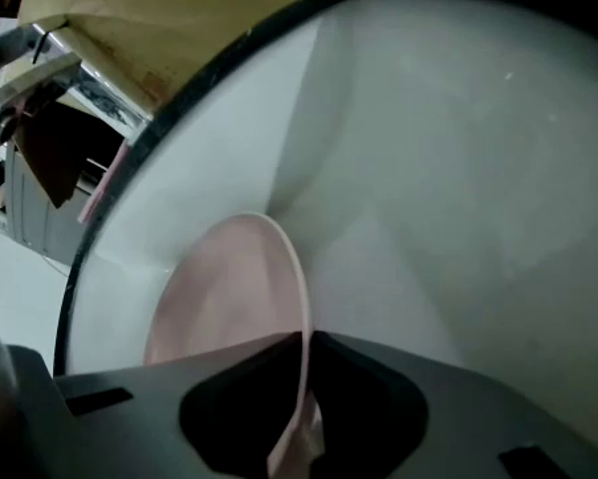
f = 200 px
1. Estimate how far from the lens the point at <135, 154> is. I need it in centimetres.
14.2
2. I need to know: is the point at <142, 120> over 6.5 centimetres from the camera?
yes
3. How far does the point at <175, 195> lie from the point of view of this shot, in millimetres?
183
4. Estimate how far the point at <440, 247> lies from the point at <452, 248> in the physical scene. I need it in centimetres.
0.7
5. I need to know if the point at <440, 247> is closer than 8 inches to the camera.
yes
